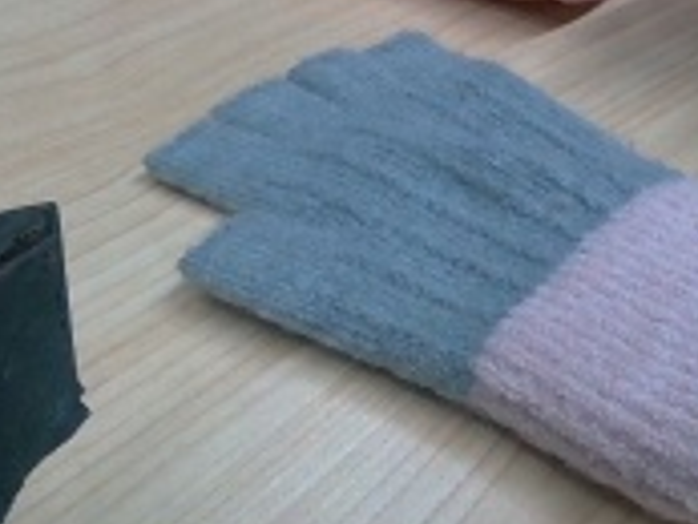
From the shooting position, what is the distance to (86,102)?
244mm

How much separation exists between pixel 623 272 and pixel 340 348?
0.06m

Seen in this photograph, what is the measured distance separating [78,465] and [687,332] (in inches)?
4.22

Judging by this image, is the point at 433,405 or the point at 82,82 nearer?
the point at 433,405

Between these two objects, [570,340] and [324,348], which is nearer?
[570,340]

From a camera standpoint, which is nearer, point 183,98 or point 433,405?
point 433,405

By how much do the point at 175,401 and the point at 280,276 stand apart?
1.21 inches

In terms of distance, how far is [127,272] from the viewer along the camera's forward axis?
0.19m

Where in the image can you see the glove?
(498, 259)

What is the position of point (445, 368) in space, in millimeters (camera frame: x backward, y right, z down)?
(-155, 17, 19)

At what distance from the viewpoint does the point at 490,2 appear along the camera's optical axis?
0.29 meters

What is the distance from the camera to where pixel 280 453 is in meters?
0.15

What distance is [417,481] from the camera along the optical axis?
0.492 ft

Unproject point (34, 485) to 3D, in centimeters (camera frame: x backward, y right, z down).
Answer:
(-15.0, -5.2, 3.7)

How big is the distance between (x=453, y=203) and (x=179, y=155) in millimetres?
69

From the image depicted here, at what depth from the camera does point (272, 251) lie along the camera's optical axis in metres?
0.18

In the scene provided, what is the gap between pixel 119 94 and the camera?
24.8cm

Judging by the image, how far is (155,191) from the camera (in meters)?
0.21
